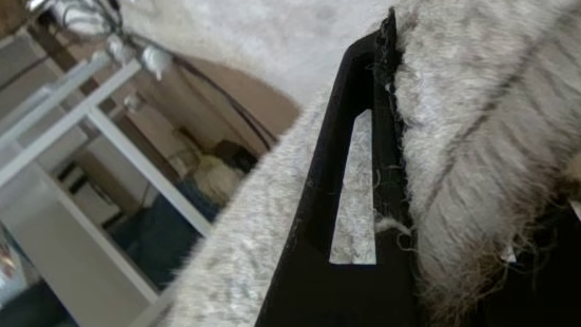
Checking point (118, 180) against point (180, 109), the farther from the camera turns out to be point (118, 180).
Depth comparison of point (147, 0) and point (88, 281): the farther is point (88, 281).
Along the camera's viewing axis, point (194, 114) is 1.41 m out.
